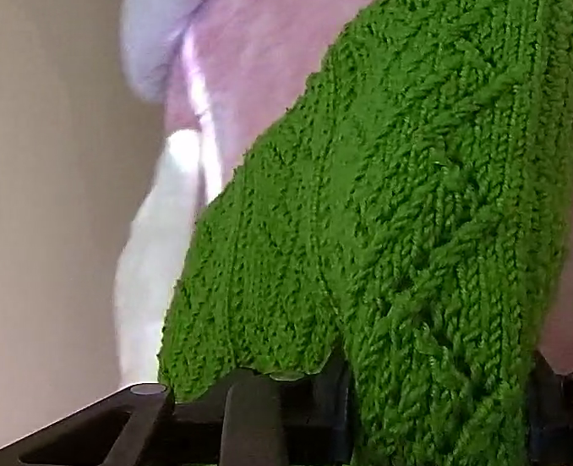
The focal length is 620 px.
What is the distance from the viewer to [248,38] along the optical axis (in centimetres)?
78.0

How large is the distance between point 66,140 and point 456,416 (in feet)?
6.255

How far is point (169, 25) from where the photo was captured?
3.377ft

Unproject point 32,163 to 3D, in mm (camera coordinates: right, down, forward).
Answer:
(-770, -192, 1768)

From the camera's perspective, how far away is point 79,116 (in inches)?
73.69

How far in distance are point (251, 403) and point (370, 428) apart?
0.073 ft

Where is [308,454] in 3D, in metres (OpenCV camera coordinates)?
(0.002, 0.034, 0.093)

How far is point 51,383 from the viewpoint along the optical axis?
1.653 metres

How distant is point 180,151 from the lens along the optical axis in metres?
0.842

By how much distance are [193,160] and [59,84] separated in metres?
1.229

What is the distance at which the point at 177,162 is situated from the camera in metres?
0.839

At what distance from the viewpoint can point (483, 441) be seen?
92 millimetres

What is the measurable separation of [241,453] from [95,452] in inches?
0.89

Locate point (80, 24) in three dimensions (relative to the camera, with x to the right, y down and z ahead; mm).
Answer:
(-706, -660, 1924)

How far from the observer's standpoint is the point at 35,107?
71.02 inches

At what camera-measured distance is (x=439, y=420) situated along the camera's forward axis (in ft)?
0.309
